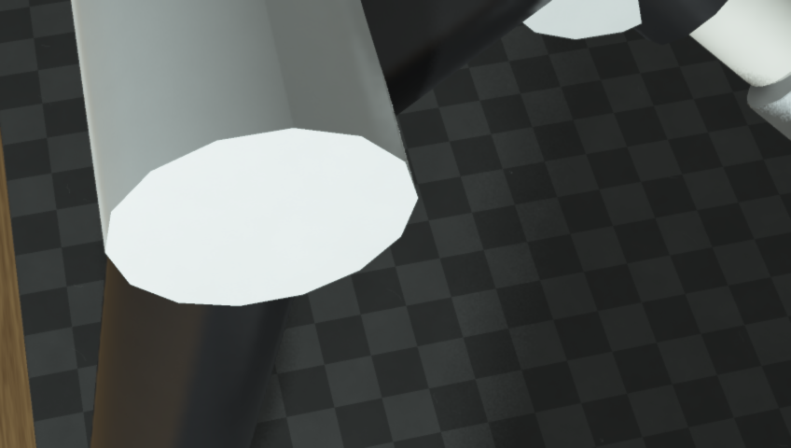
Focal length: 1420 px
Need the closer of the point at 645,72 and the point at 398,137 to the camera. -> point at 398,137
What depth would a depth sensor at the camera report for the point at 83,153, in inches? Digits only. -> 41.1
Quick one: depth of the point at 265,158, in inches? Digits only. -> 14.8
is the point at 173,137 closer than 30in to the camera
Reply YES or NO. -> YES.
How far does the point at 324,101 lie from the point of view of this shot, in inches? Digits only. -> 14.9
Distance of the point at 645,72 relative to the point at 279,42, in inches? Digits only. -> 29.9
